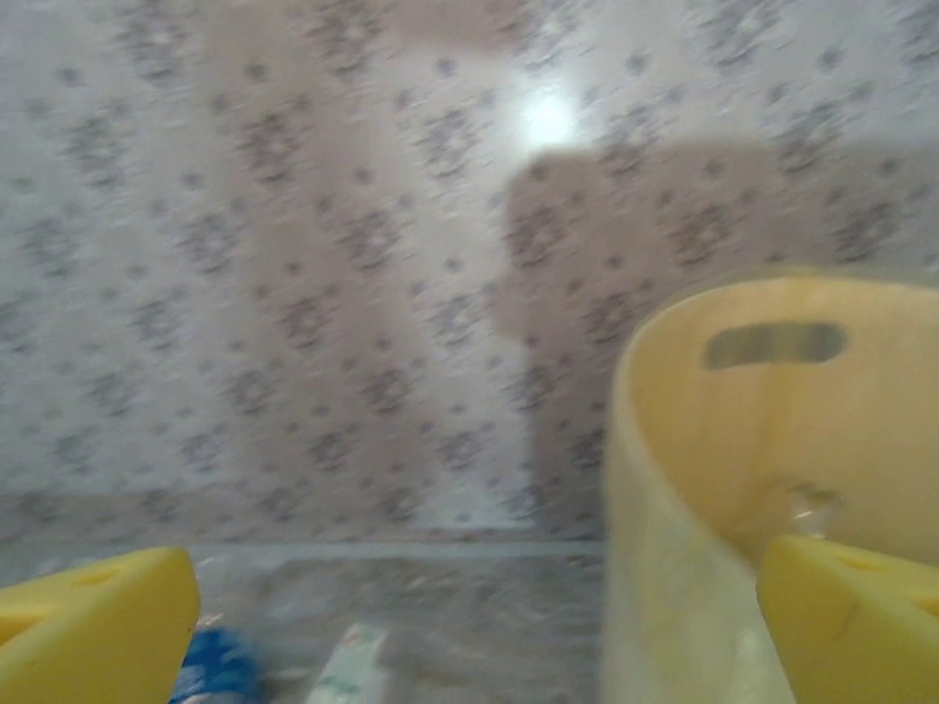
The approach depth from the fingertips to the cream-yellow bin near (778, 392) is about 23.7cm.
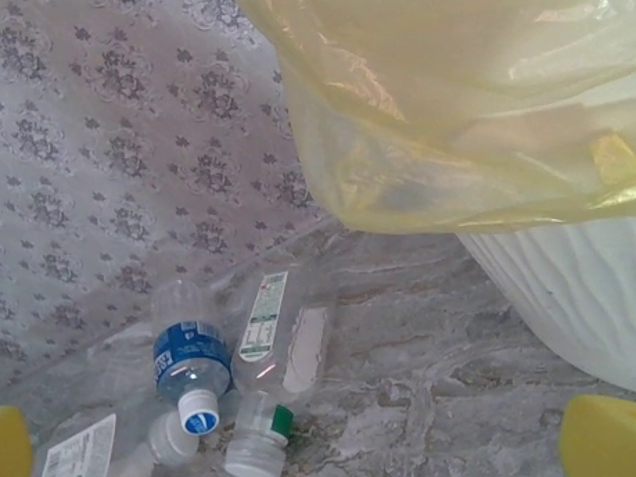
The approach depth from the fingertips to the bottle near (193, 363) is about 28.3cm.
